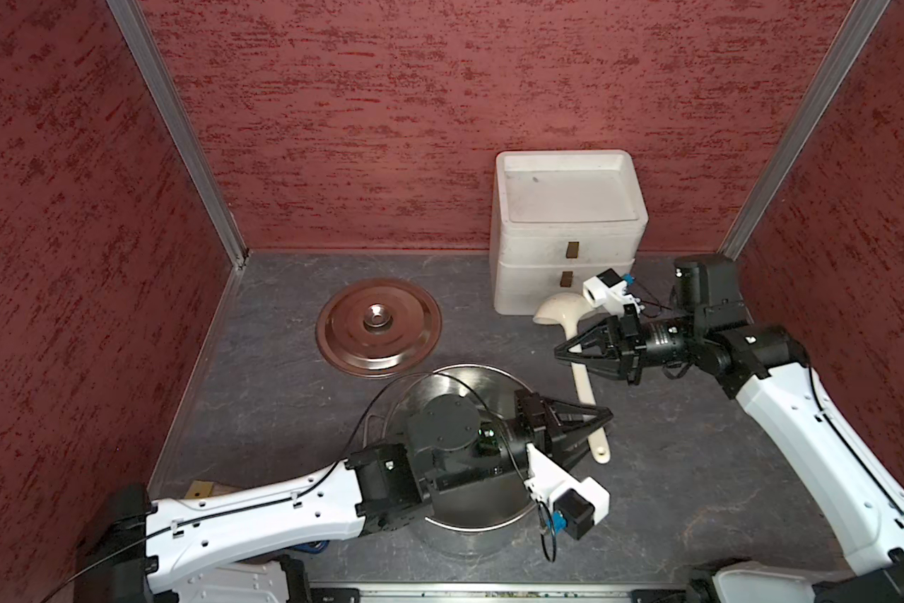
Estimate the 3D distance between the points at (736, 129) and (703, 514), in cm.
73.3
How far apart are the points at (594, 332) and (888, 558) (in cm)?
33.2
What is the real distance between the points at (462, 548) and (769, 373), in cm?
53.3
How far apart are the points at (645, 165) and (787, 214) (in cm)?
30.7
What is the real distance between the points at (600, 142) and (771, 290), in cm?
49.8
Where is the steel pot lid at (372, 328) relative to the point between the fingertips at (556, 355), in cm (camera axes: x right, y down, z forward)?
-30.8, -1.2, 43.3
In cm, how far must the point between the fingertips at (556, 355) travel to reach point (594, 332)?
5.6
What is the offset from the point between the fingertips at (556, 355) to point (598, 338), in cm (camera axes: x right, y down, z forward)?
5.5, -2.2, 0.9
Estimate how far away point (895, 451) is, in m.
0.793
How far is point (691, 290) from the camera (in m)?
0.596
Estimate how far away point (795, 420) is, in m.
0.475
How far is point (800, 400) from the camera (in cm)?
48.4
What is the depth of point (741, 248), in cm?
122.5
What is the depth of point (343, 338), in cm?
106.0
